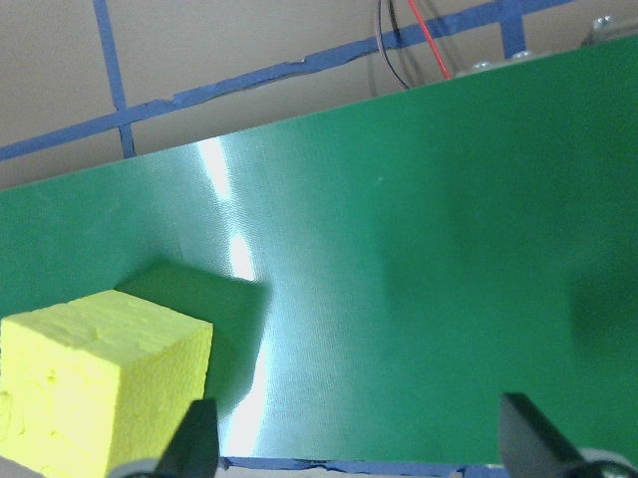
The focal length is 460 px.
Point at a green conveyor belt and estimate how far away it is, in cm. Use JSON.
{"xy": [435, 238], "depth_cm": 17.7}
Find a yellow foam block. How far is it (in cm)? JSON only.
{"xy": [103, 368], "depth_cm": 16.5}
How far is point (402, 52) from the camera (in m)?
0.238
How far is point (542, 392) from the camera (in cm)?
17.1
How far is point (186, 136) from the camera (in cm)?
28.7
